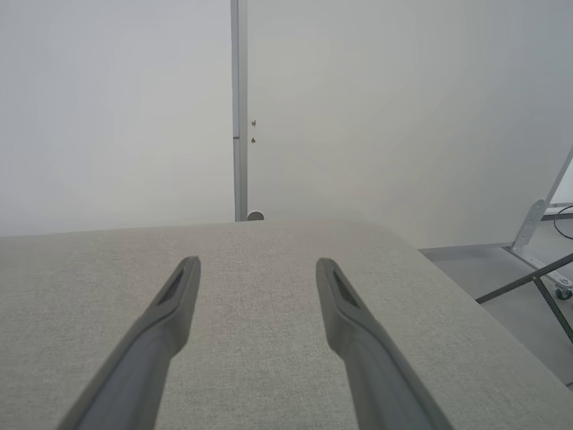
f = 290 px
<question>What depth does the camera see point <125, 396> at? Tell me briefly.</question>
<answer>It's roughly 0.058 metres from the lens.</answer>
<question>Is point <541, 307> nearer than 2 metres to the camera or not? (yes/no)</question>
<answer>Yes</answer>
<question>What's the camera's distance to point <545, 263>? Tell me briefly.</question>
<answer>That's 1.026 metres.</answer>
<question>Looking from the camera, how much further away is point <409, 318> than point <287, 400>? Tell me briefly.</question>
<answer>Approximately 0.094 metres.</answer>
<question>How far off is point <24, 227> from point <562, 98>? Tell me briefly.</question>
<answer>Just about 1.331 metres.</answer>
